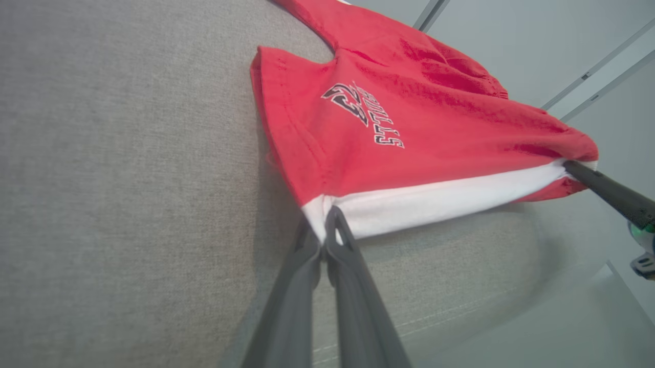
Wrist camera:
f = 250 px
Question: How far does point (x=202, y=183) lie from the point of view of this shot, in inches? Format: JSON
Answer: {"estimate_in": 5}

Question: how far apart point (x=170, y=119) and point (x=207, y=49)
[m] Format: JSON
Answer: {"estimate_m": 0.07}

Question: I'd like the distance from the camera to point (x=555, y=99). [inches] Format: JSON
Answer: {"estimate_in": 48}

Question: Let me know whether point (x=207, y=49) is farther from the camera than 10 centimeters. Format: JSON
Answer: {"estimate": true}

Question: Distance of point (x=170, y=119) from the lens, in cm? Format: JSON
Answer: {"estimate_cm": 13}

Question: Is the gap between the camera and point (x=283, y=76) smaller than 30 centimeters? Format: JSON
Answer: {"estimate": true}

